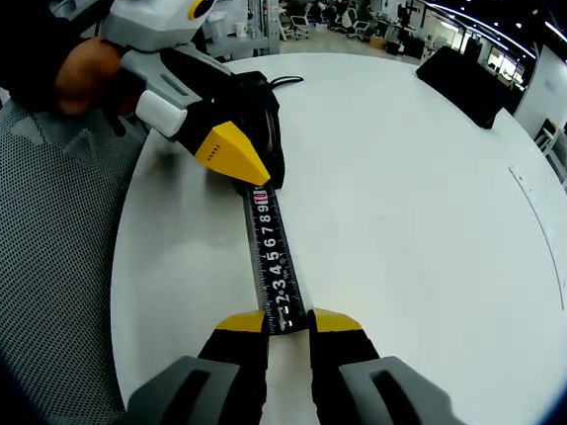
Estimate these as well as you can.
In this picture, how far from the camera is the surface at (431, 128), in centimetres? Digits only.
23.6
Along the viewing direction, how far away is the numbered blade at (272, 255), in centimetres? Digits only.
13.1
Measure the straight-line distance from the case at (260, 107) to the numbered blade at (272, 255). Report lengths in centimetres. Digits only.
9.8
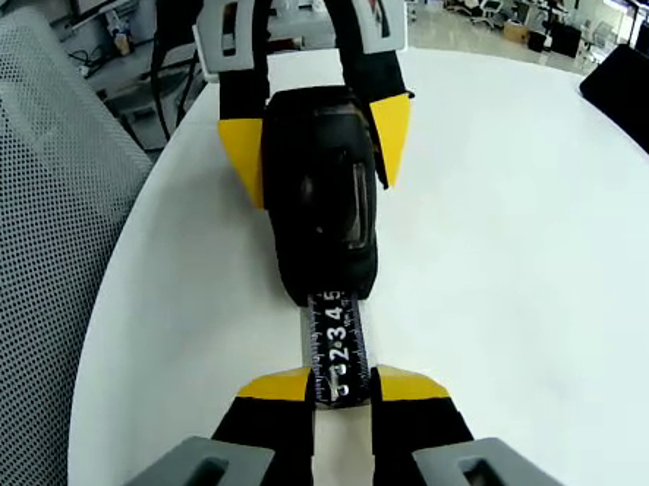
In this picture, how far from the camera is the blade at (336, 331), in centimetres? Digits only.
13.0
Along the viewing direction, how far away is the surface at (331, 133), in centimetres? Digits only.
10.6
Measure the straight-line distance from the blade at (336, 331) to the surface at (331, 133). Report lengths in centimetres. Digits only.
8.1
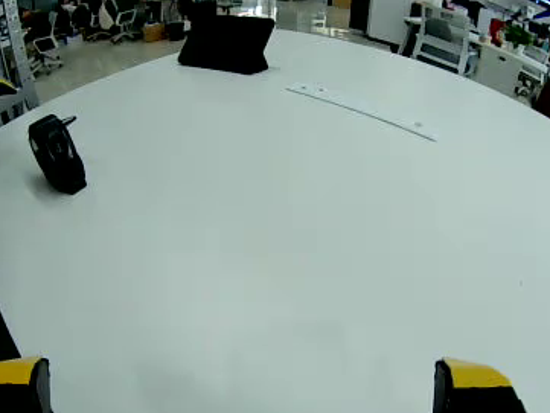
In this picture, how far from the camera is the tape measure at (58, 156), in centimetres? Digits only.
31.5
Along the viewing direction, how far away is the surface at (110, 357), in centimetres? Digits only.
19.8
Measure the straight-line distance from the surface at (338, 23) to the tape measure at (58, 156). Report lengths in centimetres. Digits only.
607.6
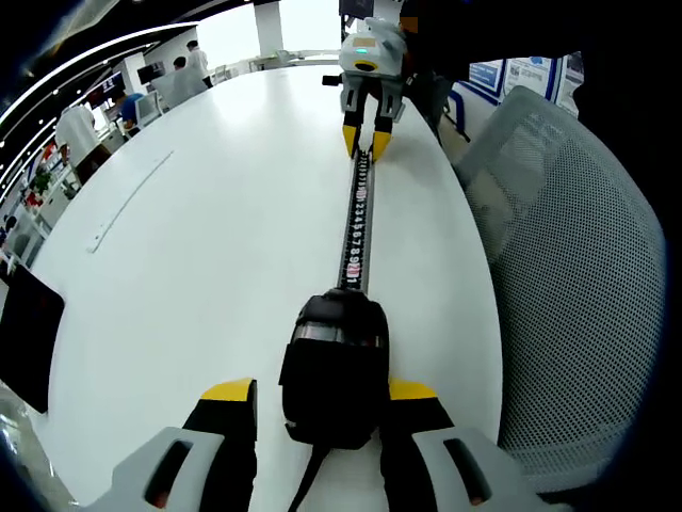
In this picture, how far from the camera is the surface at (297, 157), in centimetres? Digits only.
31.1
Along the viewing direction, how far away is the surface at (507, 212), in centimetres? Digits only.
21.5
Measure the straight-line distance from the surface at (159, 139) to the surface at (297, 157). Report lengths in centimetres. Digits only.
58.1
